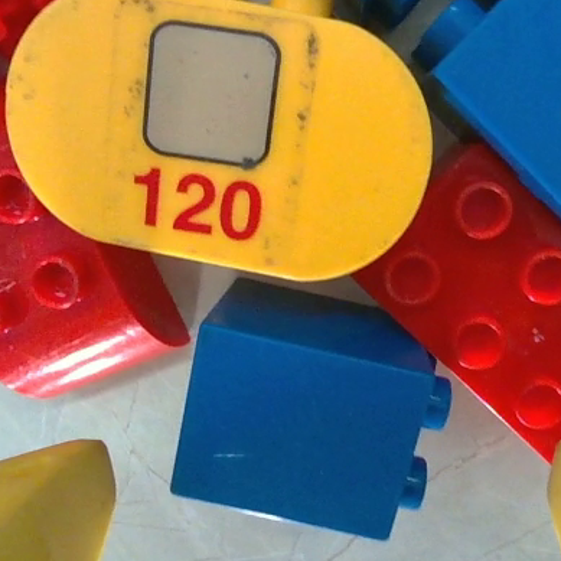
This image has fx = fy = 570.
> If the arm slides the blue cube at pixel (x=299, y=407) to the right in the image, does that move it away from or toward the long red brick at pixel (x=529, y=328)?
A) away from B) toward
B
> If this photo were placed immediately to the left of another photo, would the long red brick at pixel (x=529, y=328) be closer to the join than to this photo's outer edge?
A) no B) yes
B
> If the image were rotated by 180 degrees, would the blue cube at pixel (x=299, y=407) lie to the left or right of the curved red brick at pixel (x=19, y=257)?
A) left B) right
A
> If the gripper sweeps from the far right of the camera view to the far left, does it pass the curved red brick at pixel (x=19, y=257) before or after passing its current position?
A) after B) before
A
